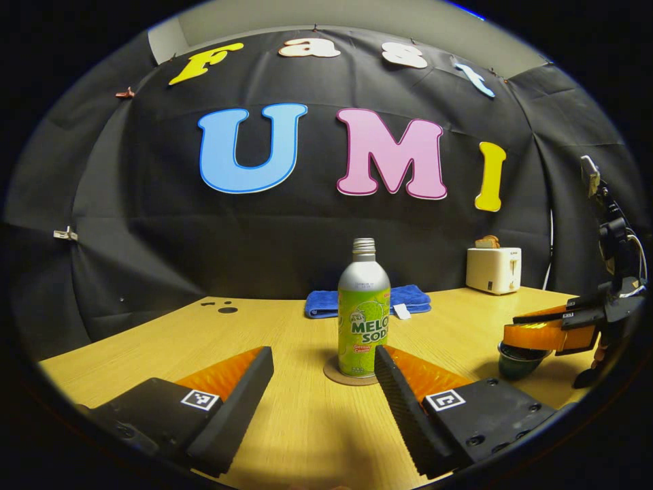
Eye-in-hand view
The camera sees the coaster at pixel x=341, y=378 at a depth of 0.243 metres.
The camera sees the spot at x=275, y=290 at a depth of 0.650 metres.
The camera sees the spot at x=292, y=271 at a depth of 0.642 metres.
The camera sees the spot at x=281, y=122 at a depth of 0.555 metres.
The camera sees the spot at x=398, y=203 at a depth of 0.635 metres.
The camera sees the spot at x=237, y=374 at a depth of 0.098 metres.
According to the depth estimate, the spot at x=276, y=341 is 0.372 metres from the camera.
